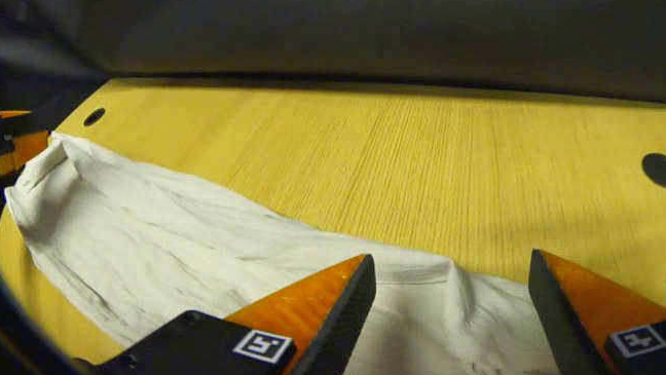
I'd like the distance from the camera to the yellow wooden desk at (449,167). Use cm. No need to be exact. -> 28 cm
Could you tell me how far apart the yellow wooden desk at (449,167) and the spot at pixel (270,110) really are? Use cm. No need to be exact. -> 23 cm
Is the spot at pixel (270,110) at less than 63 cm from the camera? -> yes
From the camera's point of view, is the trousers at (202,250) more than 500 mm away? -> no
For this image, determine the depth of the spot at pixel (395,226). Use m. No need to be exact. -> 0.25 m
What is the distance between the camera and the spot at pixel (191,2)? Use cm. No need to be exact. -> 33 cm
